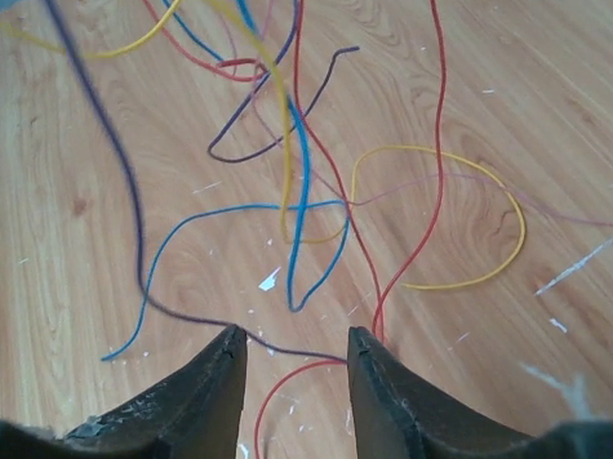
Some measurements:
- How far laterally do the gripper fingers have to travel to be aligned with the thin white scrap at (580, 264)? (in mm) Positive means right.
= 154
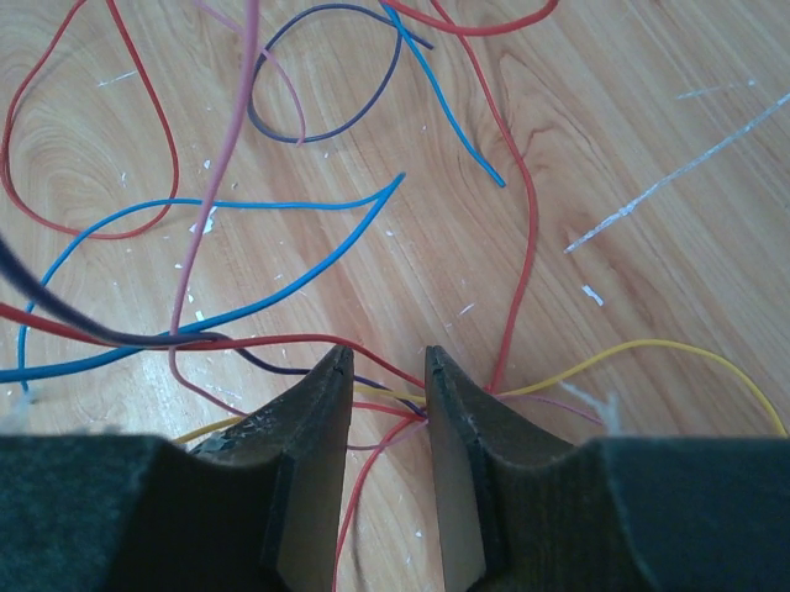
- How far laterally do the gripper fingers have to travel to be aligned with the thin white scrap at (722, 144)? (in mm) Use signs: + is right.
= 135
